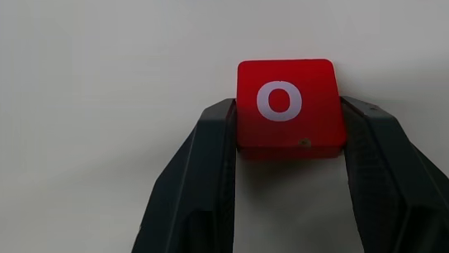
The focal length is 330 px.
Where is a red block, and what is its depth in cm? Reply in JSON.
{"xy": [288, 103], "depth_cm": 9.5}
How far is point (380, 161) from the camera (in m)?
0.067
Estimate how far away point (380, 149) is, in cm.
6.9
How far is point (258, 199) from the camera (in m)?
0.104
